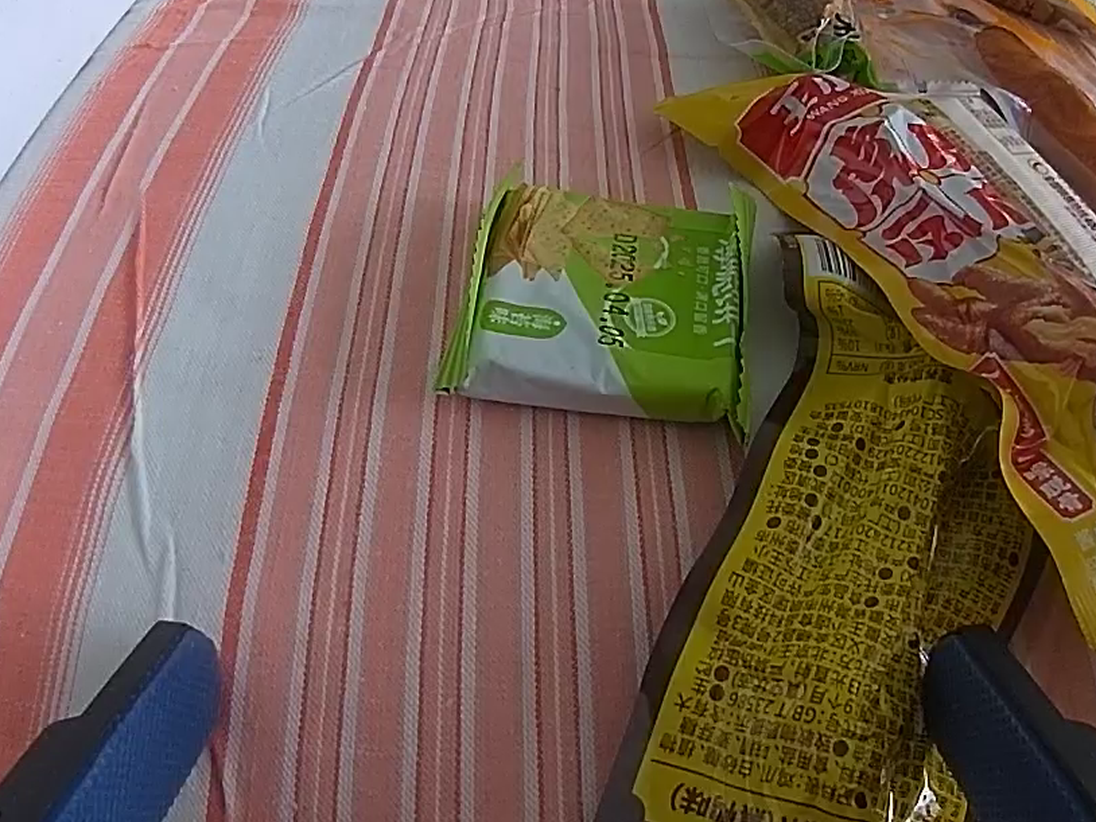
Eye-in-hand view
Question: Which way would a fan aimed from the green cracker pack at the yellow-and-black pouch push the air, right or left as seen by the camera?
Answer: Right.

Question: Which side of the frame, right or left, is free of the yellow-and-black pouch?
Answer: Left.

